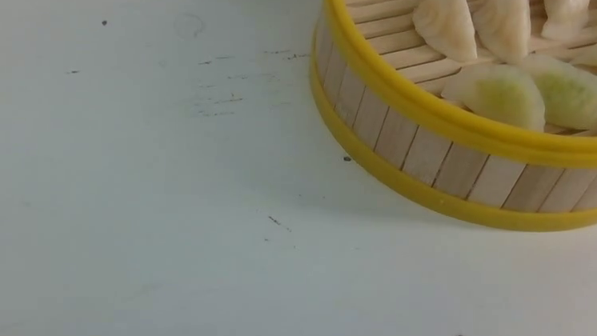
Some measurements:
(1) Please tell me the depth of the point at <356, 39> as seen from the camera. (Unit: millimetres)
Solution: About 371 millimetres from the camera.
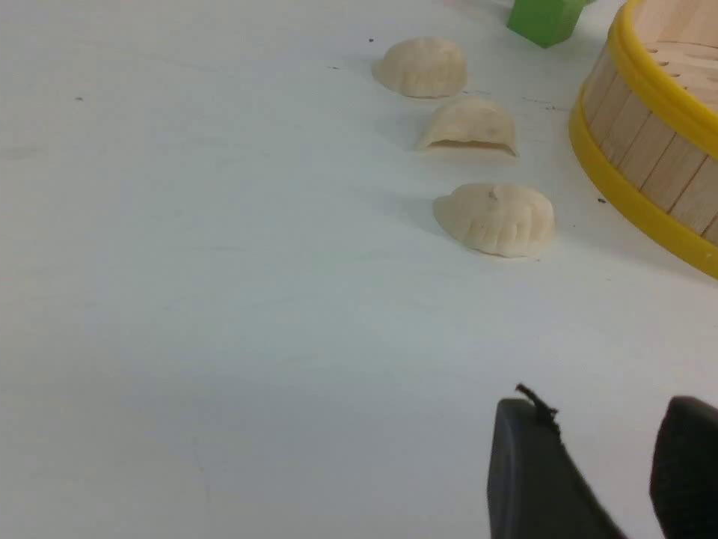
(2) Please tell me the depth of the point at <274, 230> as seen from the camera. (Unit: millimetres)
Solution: About 290 millimetres from the camera.
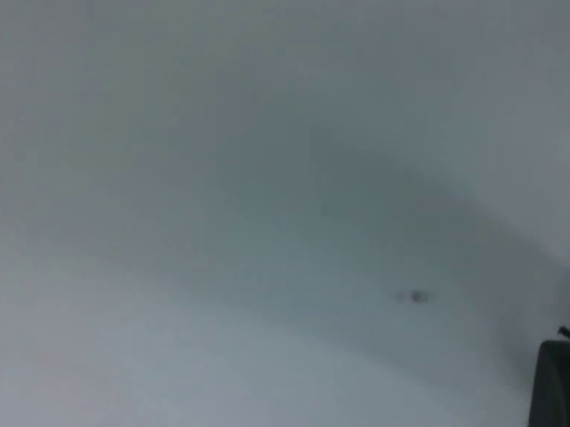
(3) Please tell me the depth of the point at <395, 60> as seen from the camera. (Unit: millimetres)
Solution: About 117 millimetres from the camera.
